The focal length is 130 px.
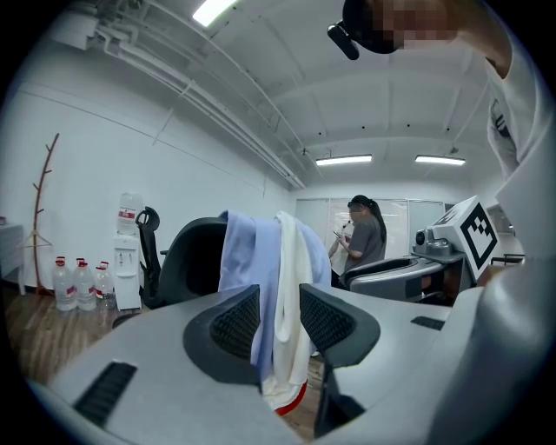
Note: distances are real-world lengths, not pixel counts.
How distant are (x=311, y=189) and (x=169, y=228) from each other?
3685 millimetres

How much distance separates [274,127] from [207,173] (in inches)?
71.91

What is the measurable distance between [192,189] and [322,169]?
359.0 centimetres

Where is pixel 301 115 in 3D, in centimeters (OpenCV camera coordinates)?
(50.4, -231.4, 238.8)

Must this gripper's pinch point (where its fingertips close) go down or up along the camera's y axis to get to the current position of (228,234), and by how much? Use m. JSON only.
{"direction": "up", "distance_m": 0.038}

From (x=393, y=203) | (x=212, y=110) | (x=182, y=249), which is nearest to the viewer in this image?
(x=182, y=249)

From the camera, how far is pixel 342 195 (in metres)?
3.455

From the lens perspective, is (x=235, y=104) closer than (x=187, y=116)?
No

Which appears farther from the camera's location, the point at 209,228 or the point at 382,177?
the point at 382,177

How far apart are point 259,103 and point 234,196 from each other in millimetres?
1990

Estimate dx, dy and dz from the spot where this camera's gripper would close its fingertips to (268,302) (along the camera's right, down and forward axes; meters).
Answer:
(-0.020, 0.041, 0.028)

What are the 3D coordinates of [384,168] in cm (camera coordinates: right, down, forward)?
(292.1, -146.0, 290.7)

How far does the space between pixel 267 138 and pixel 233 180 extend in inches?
54.92

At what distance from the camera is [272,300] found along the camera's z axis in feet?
0.456

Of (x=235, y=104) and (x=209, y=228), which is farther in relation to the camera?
(x=235, y=104)

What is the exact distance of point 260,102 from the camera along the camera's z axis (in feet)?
6.813

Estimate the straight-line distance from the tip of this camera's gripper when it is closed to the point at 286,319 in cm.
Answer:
6.5

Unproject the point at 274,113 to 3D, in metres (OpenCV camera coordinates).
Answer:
(-0.101, -2.316, 2.357)

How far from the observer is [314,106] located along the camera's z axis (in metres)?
2.103

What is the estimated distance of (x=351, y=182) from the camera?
11.049 feet

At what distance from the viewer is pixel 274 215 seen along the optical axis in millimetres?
3606

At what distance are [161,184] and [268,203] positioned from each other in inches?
93.53

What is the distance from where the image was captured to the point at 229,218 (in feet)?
0.494

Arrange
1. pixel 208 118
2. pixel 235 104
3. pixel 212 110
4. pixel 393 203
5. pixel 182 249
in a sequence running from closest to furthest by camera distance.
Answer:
1. pixel 182 249
2. pixel 212 110
3. pixel 208 118
4. pixel 235 104
5. pixel 393 203

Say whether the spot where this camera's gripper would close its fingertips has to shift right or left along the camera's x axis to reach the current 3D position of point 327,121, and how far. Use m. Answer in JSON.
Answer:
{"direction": "right", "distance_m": 1.067}

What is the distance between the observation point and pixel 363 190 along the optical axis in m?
3.172

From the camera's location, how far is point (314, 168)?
13.129 ft
